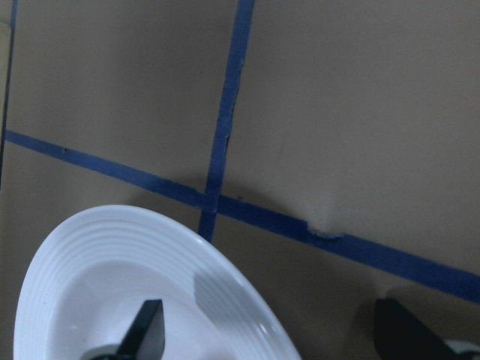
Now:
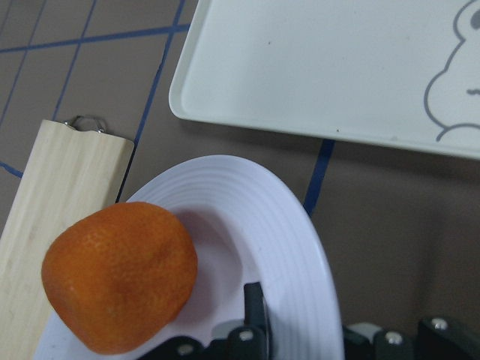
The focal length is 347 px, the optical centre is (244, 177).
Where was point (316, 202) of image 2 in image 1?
[244, 47]
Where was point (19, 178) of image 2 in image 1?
out of view
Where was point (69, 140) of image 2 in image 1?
out of view
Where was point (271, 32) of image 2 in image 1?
out of view
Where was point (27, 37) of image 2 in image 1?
out of view
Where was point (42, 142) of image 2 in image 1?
out of view
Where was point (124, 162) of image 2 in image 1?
[1, 54]
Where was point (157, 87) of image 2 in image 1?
out of view
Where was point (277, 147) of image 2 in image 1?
out of view
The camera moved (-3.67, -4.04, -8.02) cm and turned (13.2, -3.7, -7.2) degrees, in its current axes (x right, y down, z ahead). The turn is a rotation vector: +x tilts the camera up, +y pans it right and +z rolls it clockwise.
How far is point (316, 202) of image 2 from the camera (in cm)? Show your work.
Same point in image 1: (244, 47)
Lens distortion: small
Corrected for the turn = (244, 47) rotated by (-13.2, 3.7, 7.2) degrees = (276, 134)
Disparity in y = 134 - 202 = -68 px
Pixels from centre = 134 - 177 = -43 px
Depth = (focal length * move down - pixels from centre * move ahead) / disparity = (347 * (-4.04) - (-43) * (-8.02)) / (-68) = (-1401.88 - 344.86) / (-68) = -1746.74 / (-68) = 25.7 cm
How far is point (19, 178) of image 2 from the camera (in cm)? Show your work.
Same point in image 1: out of view, so can't triangulate
Depth: about 58.9 cm
